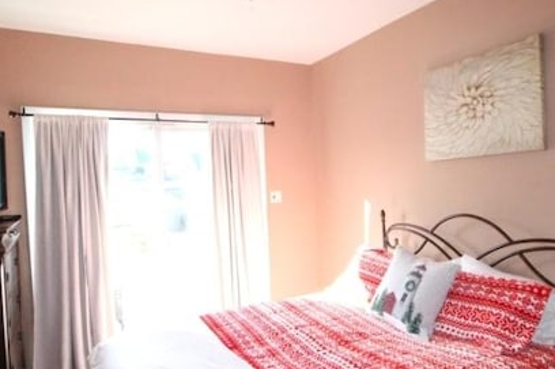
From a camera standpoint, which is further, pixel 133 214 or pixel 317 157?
pixel 317 157

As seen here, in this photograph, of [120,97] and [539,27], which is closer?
[539,27]

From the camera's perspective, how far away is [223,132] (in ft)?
12.0

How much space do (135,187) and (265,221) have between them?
1133mm

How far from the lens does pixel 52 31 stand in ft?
10.3

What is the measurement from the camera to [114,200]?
3364mm

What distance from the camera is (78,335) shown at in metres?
3.06

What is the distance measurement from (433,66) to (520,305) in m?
1.60

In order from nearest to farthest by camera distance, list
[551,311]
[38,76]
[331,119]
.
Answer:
1. [551,311]
2. [38,76]
3. [331,119]

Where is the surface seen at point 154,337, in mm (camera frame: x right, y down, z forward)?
(-617, 769, 2159)

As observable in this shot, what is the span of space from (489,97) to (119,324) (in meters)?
3.01

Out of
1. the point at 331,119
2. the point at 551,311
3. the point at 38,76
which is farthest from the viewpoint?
the point at 331,119

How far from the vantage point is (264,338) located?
7.03 feet

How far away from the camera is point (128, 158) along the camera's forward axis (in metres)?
3.41

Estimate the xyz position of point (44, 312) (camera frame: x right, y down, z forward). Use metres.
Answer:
(-1.63, 0.90, 3.04)

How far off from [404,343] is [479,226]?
3.14 ft

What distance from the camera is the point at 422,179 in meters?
2.91

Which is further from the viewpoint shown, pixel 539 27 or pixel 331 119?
pixel 331 119

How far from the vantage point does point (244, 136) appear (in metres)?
3.72

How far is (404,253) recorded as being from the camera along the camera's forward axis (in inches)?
97.3

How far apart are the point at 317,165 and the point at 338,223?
0.61 meters

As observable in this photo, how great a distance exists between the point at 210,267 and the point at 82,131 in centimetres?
144

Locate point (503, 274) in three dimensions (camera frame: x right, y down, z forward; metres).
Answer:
(1.18, 0.47, 2.17)
